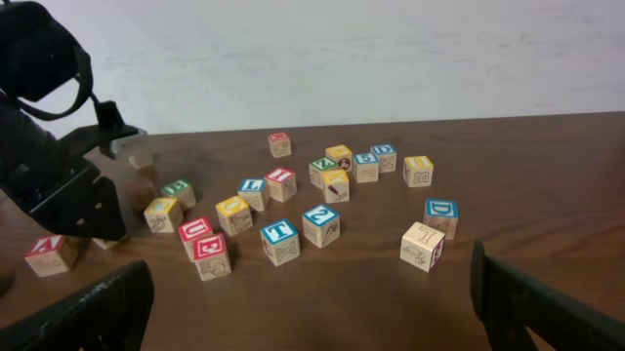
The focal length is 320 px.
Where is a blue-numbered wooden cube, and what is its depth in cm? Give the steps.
Pixel: (441, 209)
Edge pixels: (423, 215), (457, 221)
Size in pixels = √((457 − 423)² + (221 − 215)²) = 35 px
Actual size ≈ 3.3 cm
Depth = focal length × actual size / size in pixels = 320 × 3.3 / 35 = 30.2 cm
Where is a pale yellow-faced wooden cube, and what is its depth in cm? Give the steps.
Pixel: (232, 209)
Edge pixels: (226, 199), (242, 230)
Size in pixels = √((242 − 226)² + (230 − 199)²) = 35 px
Actual size ≈ 4.1 cm
Depth = focal length × actual size / size in pixels = 320 × 4.1 / 35 = 37.5 cm
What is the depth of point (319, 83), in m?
0.580
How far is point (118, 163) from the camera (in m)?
0.547
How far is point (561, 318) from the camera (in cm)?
6.5
